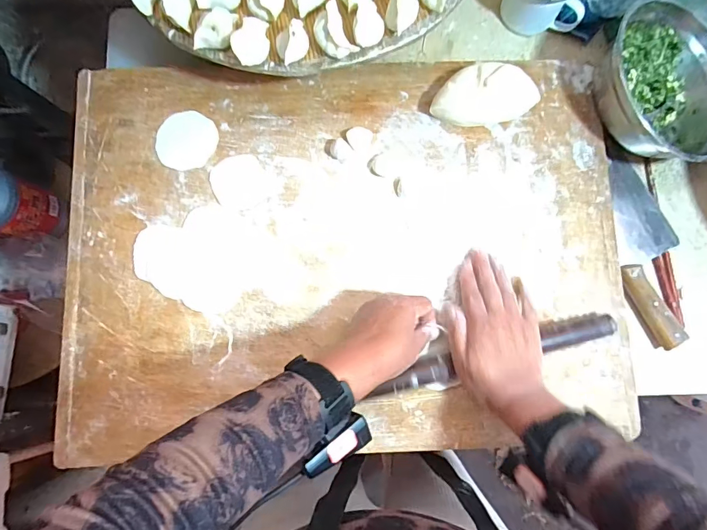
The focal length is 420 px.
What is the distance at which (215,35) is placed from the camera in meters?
0.448

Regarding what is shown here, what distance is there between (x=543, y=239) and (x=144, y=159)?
1.683 feet

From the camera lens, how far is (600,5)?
0.551m

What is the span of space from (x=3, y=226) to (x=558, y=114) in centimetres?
103.3

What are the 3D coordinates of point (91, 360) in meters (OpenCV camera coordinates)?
(-0.306, 0.111, 0.495)

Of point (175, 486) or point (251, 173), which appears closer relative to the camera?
point (175, 486)

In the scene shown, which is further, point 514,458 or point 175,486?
point 514,458

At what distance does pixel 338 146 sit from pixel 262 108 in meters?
0.115

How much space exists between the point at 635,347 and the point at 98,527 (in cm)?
61.9

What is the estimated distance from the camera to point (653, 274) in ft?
1.834

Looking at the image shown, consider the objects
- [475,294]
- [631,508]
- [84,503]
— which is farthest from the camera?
[475,294]

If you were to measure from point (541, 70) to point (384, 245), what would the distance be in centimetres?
32.0

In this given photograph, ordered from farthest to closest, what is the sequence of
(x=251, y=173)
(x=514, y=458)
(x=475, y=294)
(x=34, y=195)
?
(x=34, y=195), (x=251, y=173), (x=475, y=294), (x=514, y=458)

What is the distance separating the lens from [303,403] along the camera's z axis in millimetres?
335

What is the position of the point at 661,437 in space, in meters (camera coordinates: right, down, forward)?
(0.940, 0.527, 1.291)

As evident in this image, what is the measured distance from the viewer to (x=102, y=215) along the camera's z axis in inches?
20.61

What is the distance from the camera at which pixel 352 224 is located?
1.730 feet

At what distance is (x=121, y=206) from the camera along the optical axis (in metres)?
0.526

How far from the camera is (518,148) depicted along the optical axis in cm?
54.7

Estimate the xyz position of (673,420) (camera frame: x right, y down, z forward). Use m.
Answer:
(0.968, 0.471, 1.279)

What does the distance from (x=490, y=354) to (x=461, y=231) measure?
0.544 ft

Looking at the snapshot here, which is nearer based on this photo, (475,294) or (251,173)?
(475,294)

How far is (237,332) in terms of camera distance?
0.503 meters
